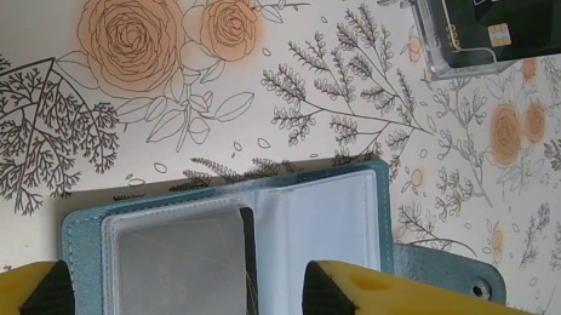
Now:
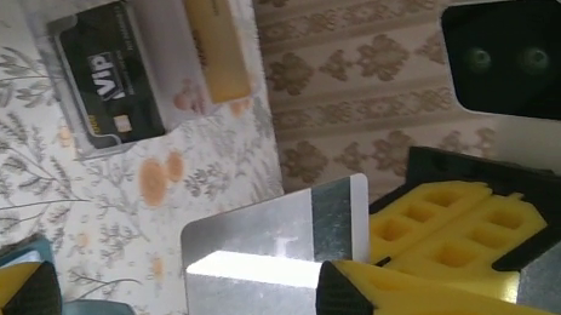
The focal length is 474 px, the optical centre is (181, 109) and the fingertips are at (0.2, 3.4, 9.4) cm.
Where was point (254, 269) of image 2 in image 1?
out of view
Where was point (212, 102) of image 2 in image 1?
out of view
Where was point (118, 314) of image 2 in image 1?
[472, 274]
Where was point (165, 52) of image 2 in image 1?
out of view
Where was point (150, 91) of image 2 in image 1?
out of view
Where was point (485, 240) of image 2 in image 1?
out of view
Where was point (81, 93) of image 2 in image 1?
out of view
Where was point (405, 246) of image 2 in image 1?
out of view
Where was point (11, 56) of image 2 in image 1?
out of view
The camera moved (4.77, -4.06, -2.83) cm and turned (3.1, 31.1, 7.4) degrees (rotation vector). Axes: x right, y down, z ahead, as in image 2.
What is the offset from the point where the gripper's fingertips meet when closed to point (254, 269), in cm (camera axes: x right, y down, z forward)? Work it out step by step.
Match in image 1: out of view, so can't triangulate
Depth by eye ≈ 11.1 cm
Right of the camera = (x - centre x) × depth / focal length = (254 - 181) × 11.1 / 474 = 1.7 cm
Down from the camera = (y - centre y) × depth / focal length = (269 - 109) × 11.1 / 474 = 3.7 cm
From the fingertips = (right, down, depth) - fingertips = (1.7, 3.7, 11.1) - (0.2, 3.4, 9.4) = (1.5, 0.3, 1.7) cm
Between the fingers? maybe
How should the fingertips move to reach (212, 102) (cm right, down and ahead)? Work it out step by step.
Match in image 1: out of view, so can't triangulate
Depth by eye ≈ 32.3 cm
Right of the camera = (x - centre x) × depth / focal length = (212 - 181) × 32.3 / 474 = 2.1 cm
Down from the camera = (y - centre y) × depth / focal length = (102 - 109) × 32.3 / 474 = -0.5 cm
From the fingertips = (right, down, depth) - fingertips = (2.1, -0.5, 32.3) - (0.2, 3.4, 9.4) = (1.9, -3.9, 22.9) cm
Between the fingers? no
